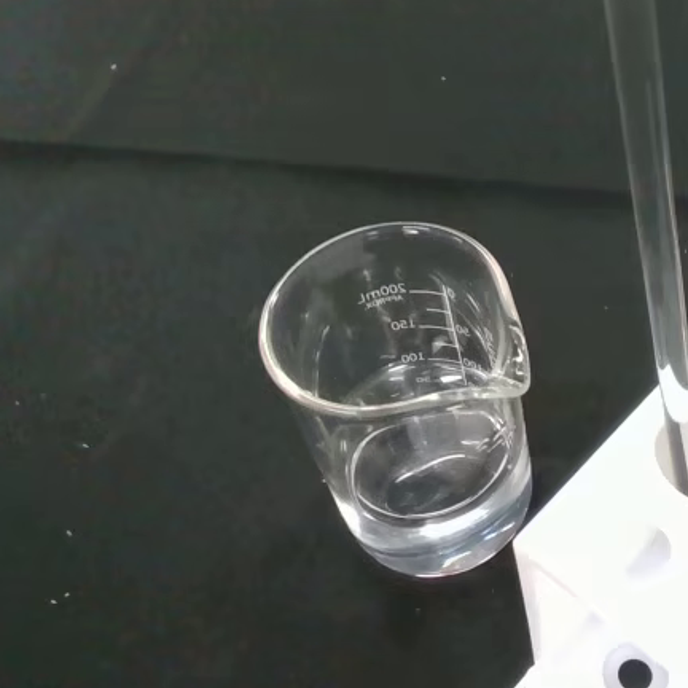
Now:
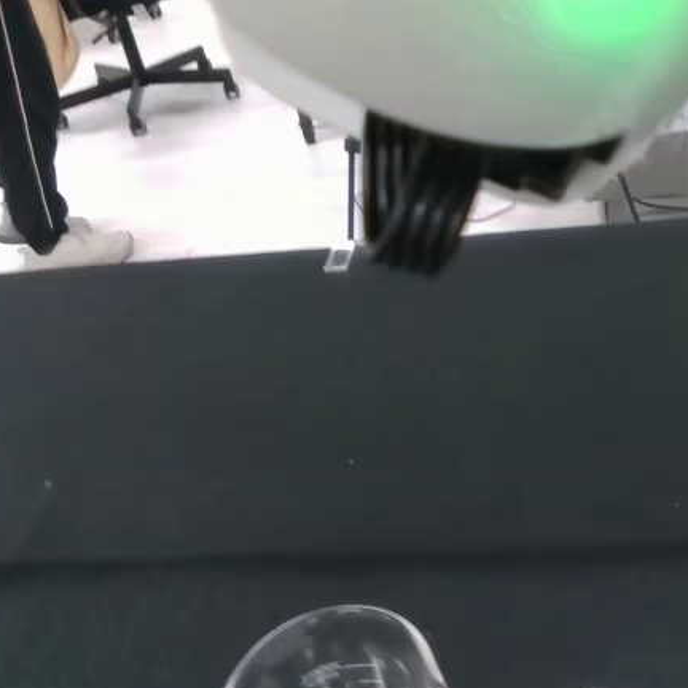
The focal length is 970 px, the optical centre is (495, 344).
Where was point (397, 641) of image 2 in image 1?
[469, 269]
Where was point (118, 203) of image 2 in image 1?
out of view
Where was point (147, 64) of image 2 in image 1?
out of view
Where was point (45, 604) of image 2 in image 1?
[107, 190]
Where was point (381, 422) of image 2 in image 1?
[482, 31]
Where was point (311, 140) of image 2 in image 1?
out of view
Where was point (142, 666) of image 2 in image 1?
[205, 266]
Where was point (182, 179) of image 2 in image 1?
out of view
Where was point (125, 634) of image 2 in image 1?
[188, 231]
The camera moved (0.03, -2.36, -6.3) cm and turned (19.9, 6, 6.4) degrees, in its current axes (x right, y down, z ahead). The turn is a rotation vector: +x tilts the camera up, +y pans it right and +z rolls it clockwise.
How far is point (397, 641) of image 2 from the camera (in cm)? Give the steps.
In image 1: (469, 269)
Lens distortion: small
With the camera's turn undone = (469, 269) rotated by (-19.9, -6, -6.4) degrees = (374, 623)
Parallax in x = 374 - 397 = -23 px
Pixels from centre = 374 - 495 = -121 px
Depth = (focal length · move right - pixels from centre · move ahead) / parallax = (970 · 0.03 - (-121) · (-6.3)) / (-23) = (29.1 - 762.3) / (-23) = -733.2 / (-23) = 31.9 cm
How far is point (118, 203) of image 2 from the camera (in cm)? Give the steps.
In image 1: out of view, so can't triangulate
Depth by eye ≈ 282.6 cm
